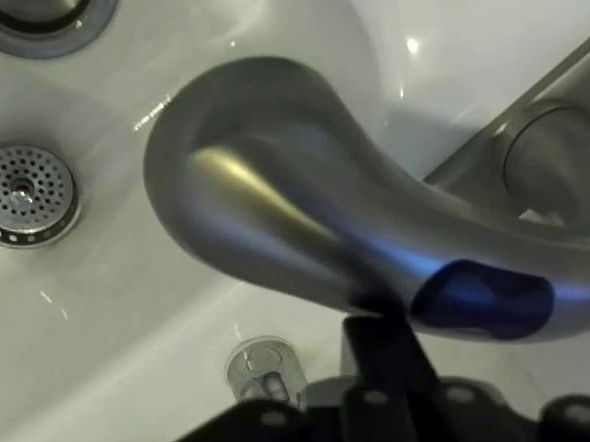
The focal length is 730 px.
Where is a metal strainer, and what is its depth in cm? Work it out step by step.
Position in the image: (19, 190)
Edges: (22, 143), (22, 247)
Apparent size = 247 - 143 = 104 px
Actual size ~ 7.7 cm
Distance = focal length * actual size / apparent size = 730 * 7.7 / 104 = 54.0 cm
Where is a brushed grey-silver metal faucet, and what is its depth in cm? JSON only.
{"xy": [286, 200], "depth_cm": 15.8}
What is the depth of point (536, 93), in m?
0.379
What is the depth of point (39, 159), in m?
0.538
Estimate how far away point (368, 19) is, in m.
0.379
